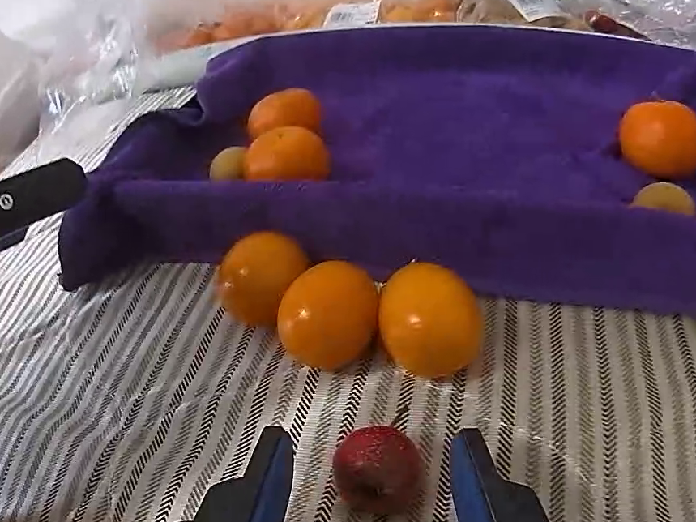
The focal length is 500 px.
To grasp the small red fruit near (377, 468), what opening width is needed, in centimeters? 2.4 centimeters
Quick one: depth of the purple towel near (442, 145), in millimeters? 245 millimeters
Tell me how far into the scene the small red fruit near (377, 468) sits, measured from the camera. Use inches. 4.8 inches
